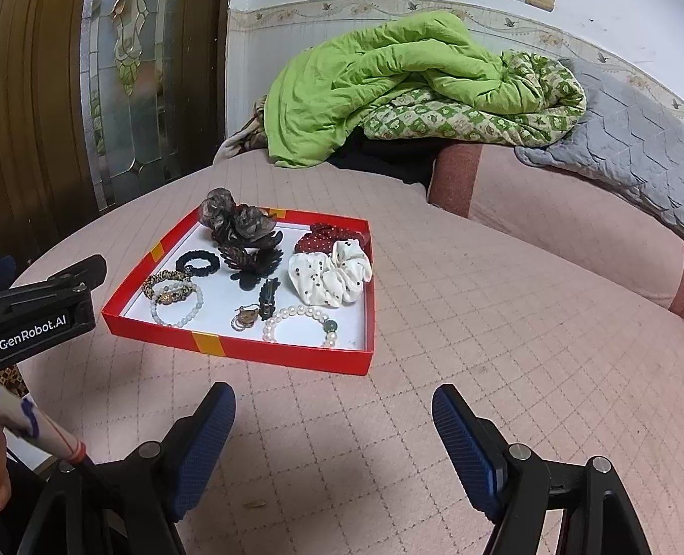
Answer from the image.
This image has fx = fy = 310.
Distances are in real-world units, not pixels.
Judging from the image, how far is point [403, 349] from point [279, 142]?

61.4 cm

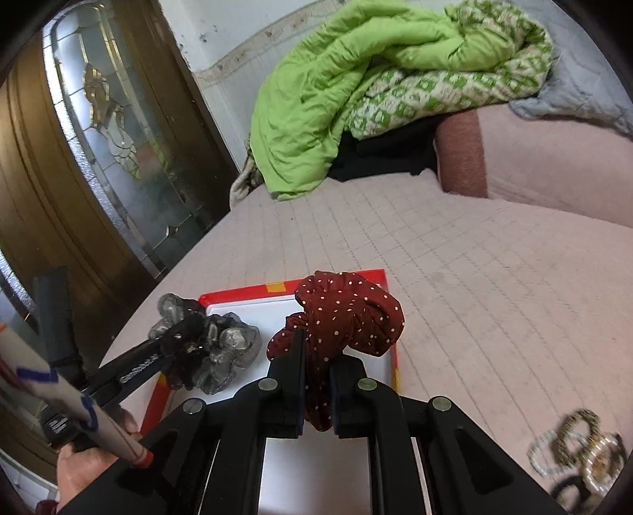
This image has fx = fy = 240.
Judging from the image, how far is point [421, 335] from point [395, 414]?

18.5 cm

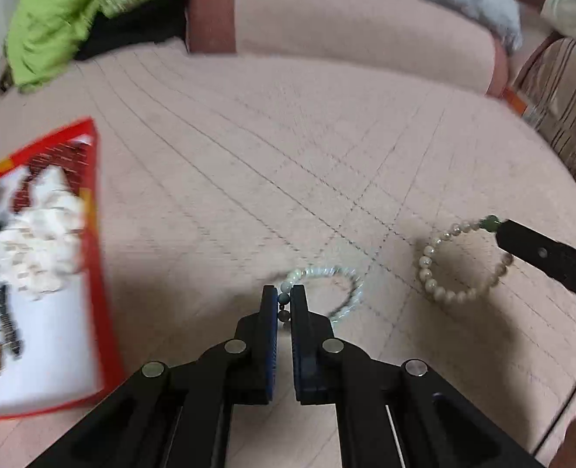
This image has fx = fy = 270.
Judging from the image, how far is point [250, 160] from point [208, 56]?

32.1 cm

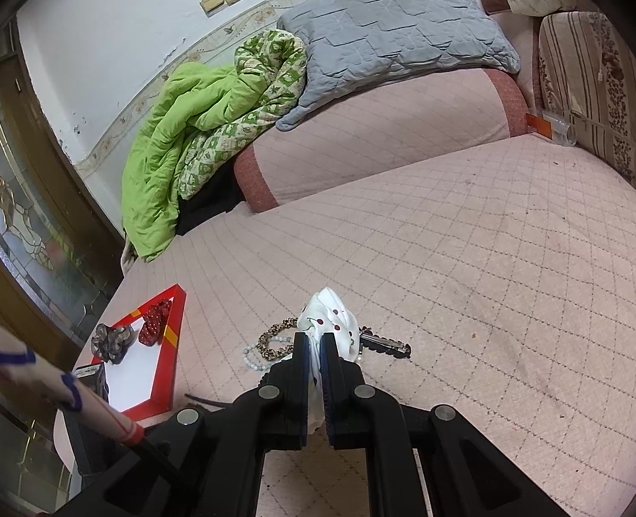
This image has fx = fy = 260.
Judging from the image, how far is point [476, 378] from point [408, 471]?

17.9 cm

